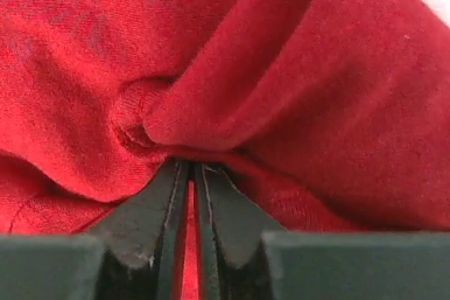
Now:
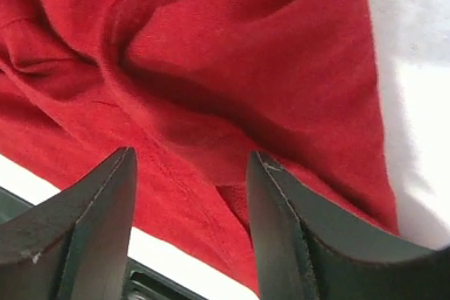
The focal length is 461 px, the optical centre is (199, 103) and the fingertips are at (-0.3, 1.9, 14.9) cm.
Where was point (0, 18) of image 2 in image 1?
[5, 211]
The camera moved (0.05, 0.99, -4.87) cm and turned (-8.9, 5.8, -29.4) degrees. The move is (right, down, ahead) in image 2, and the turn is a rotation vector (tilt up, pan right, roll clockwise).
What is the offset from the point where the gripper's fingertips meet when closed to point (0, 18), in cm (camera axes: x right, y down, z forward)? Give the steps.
Same point in image 1: (5, 211)
Lens distortion: small
Corrected for the turn = (5, 211) rotated by (8.9, -5.8, 29.4) degrees = (-61, 19)
Disparity in x = -61 − 0 = -61 px
Pixels from centre = -61 − 199 = -260 px
Depth = (focal length × move right − pixels from centre × move ahead) ÷ disparity = (461 × 0.05 − (-260) × (-4.87)) ÷ (-61) = (23.05 − 1266.2) ÷ (-61) = -1243.15 ÷ (-61) = 20.4 cm
Right of the camera = (x − centre x) × depth ÷ focal length = (0 − 199) × 20.4 ÷ 461 = -8.8 cm
Down from the camera = (y − centre y) × depth ÷ focal length = (18 − 103) × 20.4 ÷ 461 = -3.8 cm
From the fingertips = (right, down, depth) − fingertips = (-8.8, -3.8, 20.4) − (-0.3, 1.9, 14.9) = (-8.5, -5.7, 5.5) cm
Between the fingers? no
